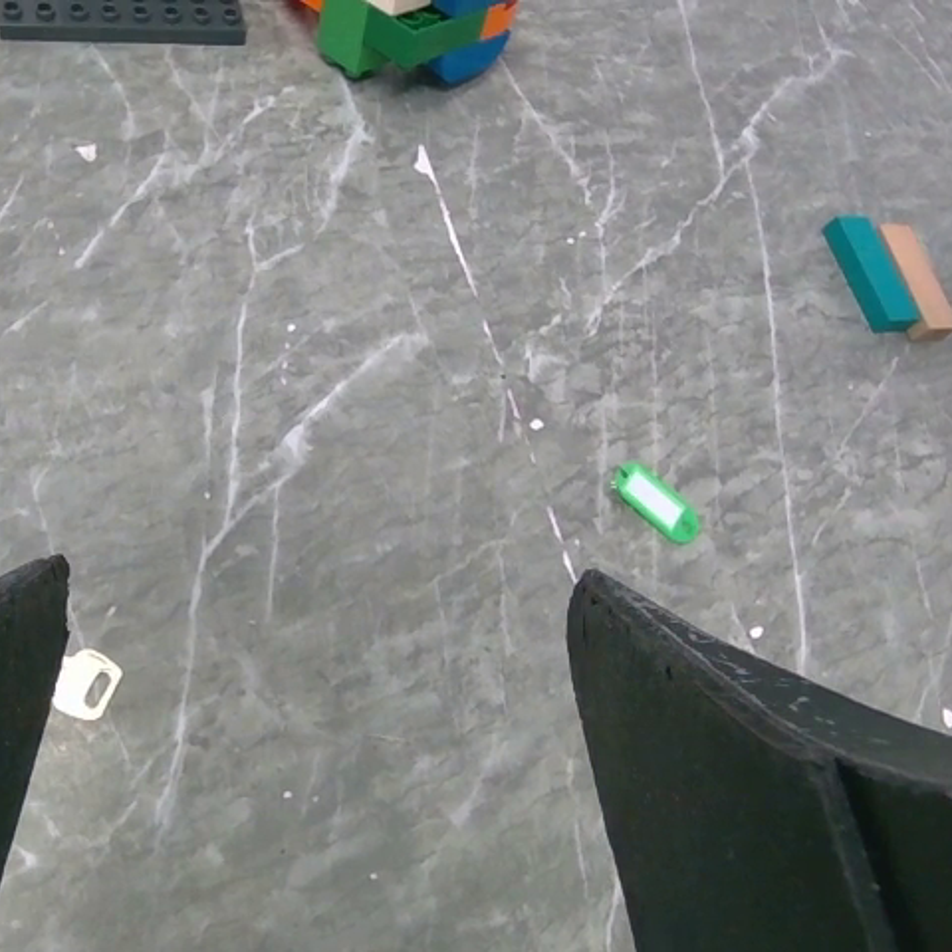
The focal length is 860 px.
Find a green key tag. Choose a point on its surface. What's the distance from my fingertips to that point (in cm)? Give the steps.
Where the fingertips would meet: pixel (315, 582), depth ≈ 14.9 cm
Green key tag: pixel (641, 490), depth ≈ 41.5 cm
Forward = object depth − fingertip depth = 41.5 − 14.9 = 26.6 cm
Right of the fingertips ≈ 14.7 cm
Down from the fingertips ≈ -1.3 cm
Total distance = √(forward² + right² + down²) = √(26.6² + 14.7² + (-1.3)²) = 30.4 cm
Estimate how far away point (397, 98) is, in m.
0.486
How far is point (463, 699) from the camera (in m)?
0.359
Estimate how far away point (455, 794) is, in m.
0.343
